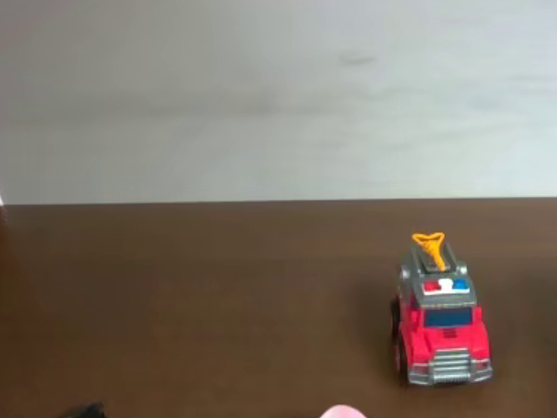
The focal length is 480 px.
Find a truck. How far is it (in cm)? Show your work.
Position in the image: (439, 332)
Endpoints: (429, 234), (446, 383)
Span in the image = sqrt((446 - 429)**2 + (383 - 234)**2) = 150 px
Actual span ~ 11.1 cm
Depth = focal length * actual span / span in the image = 480 * 11.1 / 150 = 35.5 cm
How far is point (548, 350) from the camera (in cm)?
36.1
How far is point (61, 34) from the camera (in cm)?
56.8
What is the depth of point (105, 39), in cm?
56.5
